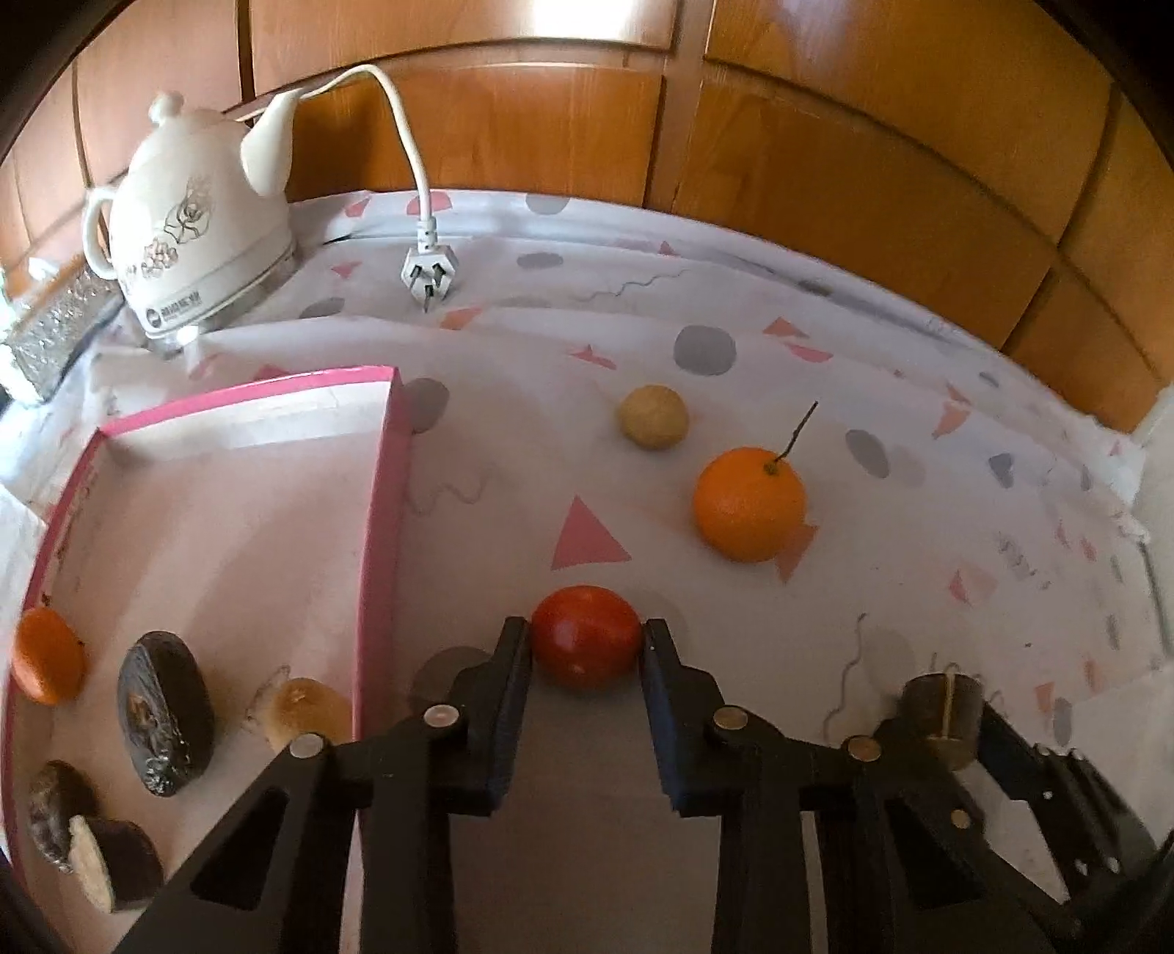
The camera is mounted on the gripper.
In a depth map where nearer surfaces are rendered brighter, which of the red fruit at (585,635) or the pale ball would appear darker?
The pale ball.
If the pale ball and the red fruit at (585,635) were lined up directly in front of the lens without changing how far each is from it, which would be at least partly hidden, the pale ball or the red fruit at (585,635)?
The pale ball.
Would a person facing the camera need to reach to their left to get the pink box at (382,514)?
No.
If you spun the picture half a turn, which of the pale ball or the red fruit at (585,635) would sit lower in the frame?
The pale ball.
